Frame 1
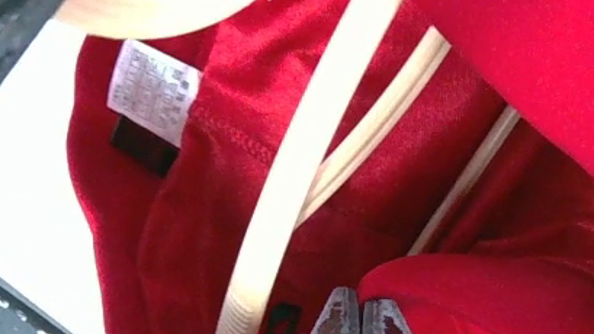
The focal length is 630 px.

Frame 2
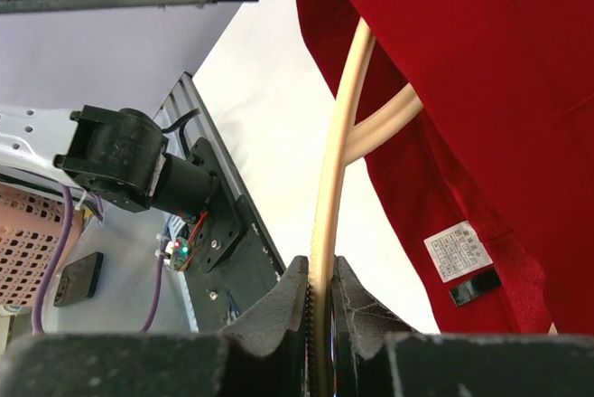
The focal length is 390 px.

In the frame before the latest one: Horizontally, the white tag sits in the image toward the left.
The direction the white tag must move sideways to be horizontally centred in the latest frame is left.
